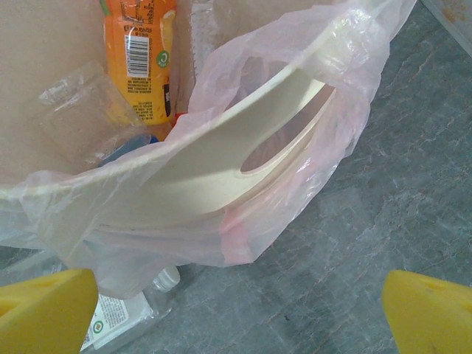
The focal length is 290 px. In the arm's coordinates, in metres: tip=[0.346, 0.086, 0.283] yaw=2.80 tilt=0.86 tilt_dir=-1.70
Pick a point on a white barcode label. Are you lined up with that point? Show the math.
White barcode label: at (136, 44)
Going straight down, the gripper lands at: (293, 286)
Offset right in the picture ≈ -0.103 m
Offset up in the picture ≈ 0.188 m
Picture right, in the arm's axes = (cos(yaw), sin(yaw)) = (cos(2.80), sin(2.80)) = (-0.942, 0.335)
Picture up, in the arm's axes = (-sin(yaw), cos(yaw)) = (-0.335, -0.942)
Move = offset right × picture right + offset up × picture up = -0.103 × (-0.942, 0.335) + 0.188 × (-0.335, -0.942) = (0.034, -0.212) m
Target = tip + move = (0.346, 0.086) + (0.034, -0.212) = (0.380, -0.126) m
Distance to move = √(0.034² + (-0.212)²) = 0.215 m
Lined up (within 0.02 m)? 0.215 ≥ 0.02, so no
